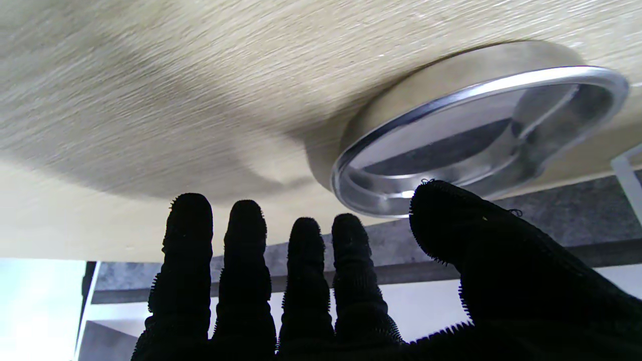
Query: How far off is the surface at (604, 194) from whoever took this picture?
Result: The depth is 29.3 centimeters.
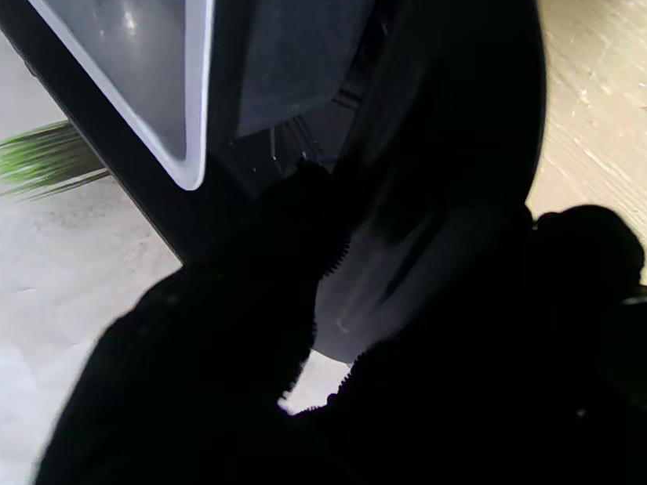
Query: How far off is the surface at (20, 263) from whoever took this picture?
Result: The depth is 40.9 centimeters.
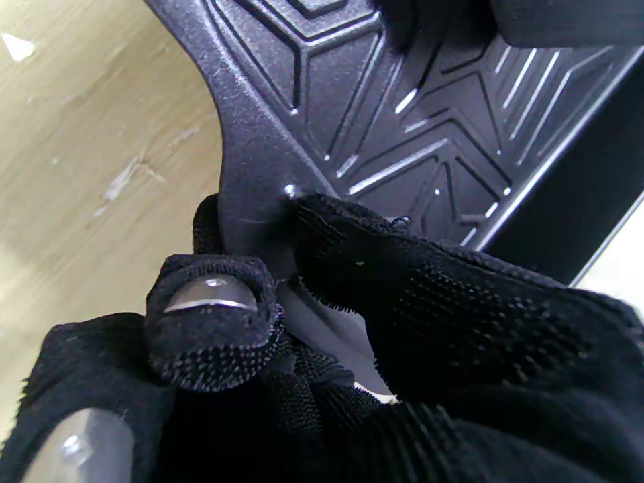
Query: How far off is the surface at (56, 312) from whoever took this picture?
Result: The depth is 26.4 centimeters.
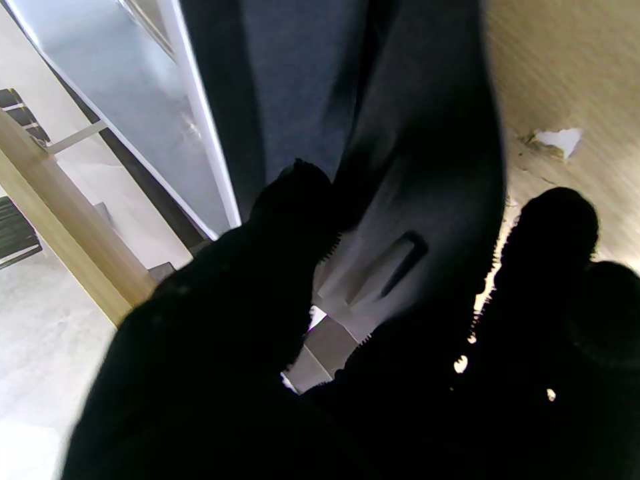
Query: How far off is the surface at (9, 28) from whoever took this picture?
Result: The depth is 59.9 centimeters.
